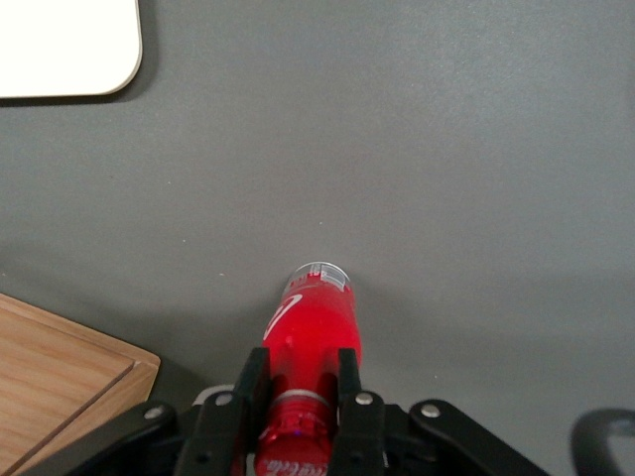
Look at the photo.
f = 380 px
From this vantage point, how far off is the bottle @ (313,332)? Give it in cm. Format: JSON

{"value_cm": 17.4}

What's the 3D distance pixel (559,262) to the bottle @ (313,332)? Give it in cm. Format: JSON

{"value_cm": 22.6}

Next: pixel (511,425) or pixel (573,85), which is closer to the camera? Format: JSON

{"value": "pixel (573,85)"}

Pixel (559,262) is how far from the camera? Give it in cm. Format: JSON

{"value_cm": 29.6}

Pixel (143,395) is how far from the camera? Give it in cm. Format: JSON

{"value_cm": 26.2}

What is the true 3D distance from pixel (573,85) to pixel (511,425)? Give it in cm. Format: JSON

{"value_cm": 27.3}

